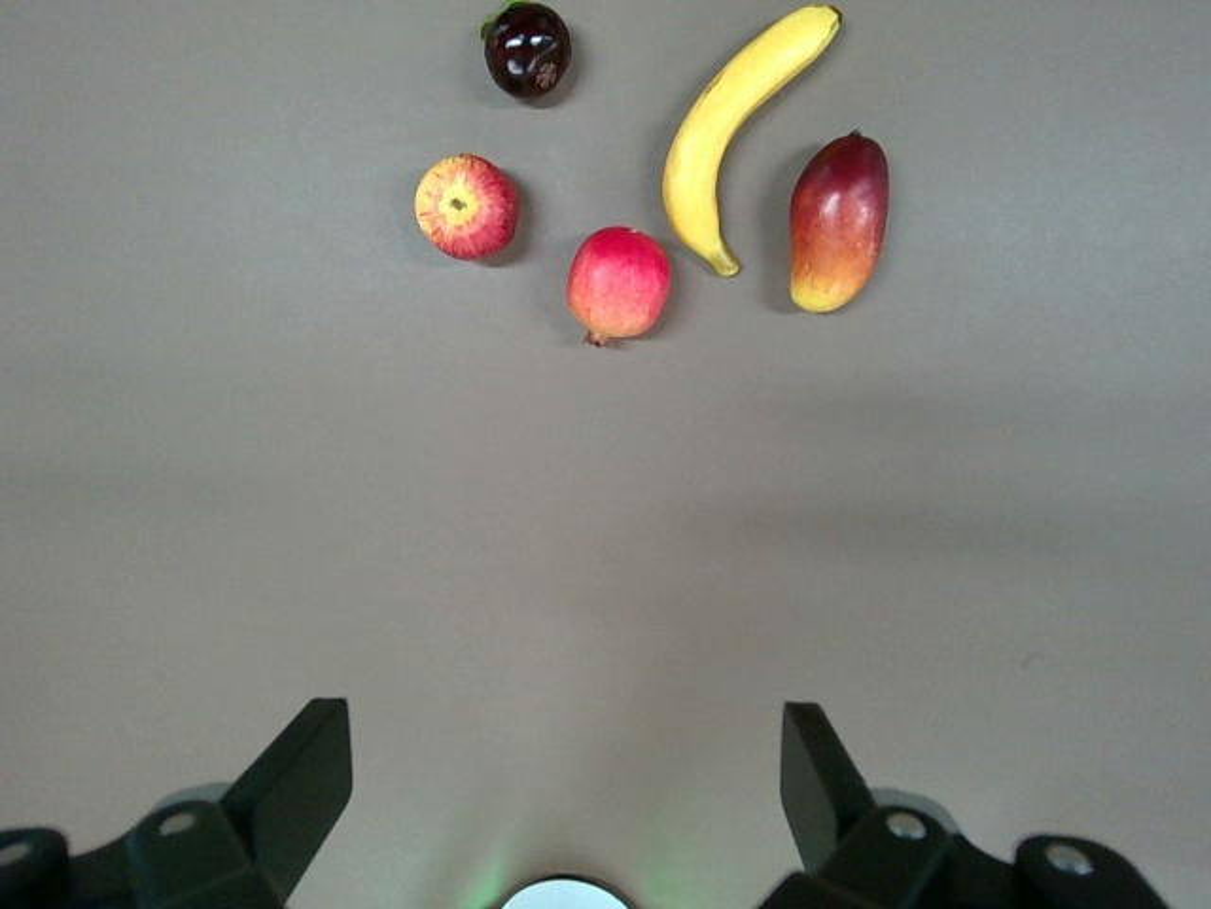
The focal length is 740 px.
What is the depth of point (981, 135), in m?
0.534
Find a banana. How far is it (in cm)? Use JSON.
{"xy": [797, 38], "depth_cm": 49.8}
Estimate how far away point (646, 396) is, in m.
0.595
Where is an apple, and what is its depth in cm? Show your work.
Pixel: (464, 194)
Edges: (466, 154), (466, 258)
Span in pixels = 258 − 154 = 104 px
True span ≈ 7.1 cm
Depth = focal length × true span / span in pixels = 740 × 7.1 / 104 = 50.5 cm
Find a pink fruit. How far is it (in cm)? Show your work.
Pixel: (619, 275)
Edges: (602, 230), (634, 335)
Span in pixels = √((634 − 602)² + (335 − 230)²) = 110 px
True span ≈ 7.6 cm
Depth = focal length × true span / span in pixels = 740 × 7.6 / 110 = 51.1 cm
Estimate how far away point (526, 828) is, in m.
0.694
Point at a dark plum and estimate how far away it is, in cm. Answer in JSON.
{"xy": [526, 42], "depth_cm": 49.7}
